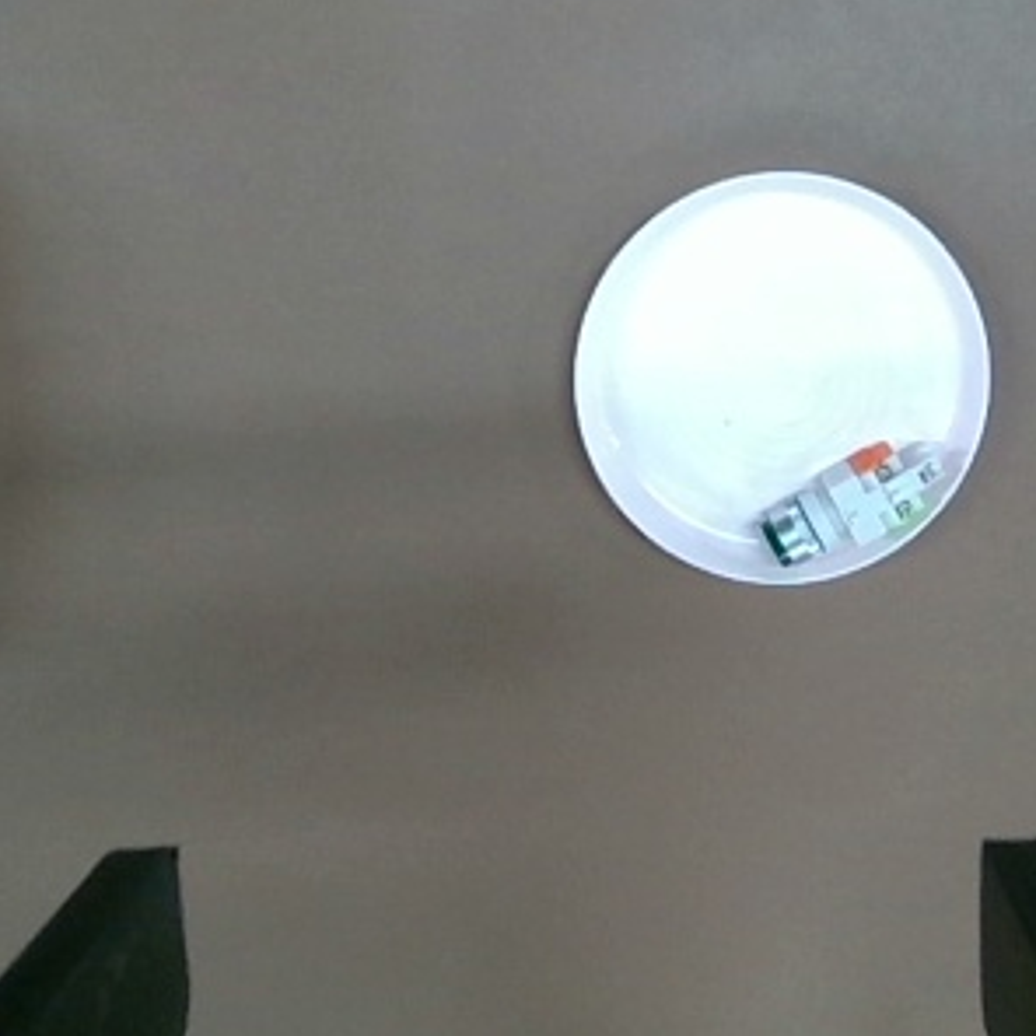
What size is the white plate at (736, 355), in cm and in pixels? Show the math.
True size ≈ 18.7 cm
Opposite edges: (575, 379), (992, 379)
Apparent size = 992 - 575 = 417 px
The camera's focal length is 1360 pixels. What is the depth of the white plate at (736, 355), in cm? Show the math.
Depth = focal length · true size / apparent size = 1360 · 18.7 / 417 = 61.0 cm
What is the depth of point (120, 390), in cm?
62.4
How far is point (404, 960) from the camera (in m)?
0.657
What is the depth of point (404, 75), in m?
0.606
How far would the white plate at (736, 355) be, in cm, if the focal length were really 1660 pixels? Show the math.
Depth = focal length · true size / apparent size = 1660 · 18.7 / 417 = 74.4 cm
